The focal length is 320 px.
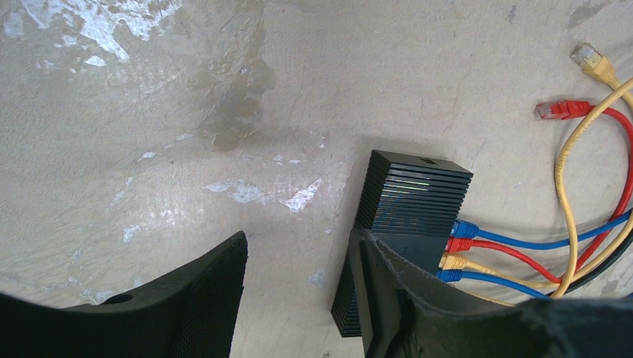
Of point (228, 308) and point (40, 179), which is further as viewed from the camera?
point (40, 179)

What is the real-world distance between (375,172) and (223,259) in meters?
0.13

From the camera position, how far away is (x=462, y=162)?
249 millimetres

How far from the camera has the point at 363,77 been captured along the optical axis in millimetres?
203

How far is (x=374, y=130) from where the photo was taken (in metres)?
0.22

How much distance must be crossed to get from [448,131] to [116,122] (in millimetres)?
214

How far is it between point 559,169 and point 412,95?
16.5 cm

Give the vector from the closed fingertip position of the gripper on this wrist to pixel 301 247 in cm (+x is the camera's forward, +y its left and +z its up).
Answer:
(8.6, 0.7, -2.3)

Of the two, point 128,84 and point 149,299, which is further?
point 128,84

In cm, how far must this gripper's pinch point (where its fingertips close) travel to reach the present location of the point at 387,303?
6.1

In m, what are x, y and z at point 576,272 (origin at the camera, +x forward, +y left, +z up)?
(0.324, -0.261, -0.093)

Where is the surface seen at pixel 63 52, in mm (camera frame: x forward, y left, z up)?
(155, 126, 63)

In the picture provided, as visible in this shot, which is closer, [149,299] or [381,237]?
[149,299]

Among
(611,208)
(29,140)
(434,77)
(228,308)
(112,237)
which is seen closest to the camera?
(228,308)

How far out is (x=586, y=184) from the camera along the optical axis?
301 millimetres

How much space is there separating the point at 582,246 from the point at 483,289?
0.410 feet

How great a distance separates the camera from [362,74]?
0.661ft

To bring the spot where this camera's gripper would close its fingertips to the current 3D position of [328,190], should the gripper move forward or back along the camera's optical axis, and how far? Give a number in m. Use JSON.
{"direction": "forward", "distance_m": 0.076}

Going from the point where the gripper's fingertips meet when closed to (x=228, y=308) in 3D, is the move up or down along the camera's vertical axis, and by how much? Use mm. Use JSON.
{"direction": "down", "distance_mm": 21}

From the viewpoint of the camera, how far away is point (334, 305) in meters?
0.26

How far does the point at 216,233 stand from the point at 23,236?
4.07 inches

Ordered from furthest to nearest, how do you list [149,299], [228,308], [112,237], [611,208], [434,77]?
[611,208] → [434,77] → [112,237] → [228,308] → [149,299]

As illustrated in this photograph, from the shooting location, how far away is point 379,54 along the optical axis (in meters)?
0.20

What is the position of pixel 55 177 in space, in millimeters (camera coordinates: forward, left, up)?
(173, 145, 2)

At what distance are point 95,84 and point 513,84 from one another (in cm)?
27.1

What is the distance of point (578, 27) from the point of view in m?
0.24

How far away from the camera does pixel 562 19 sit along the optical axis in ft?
0.75
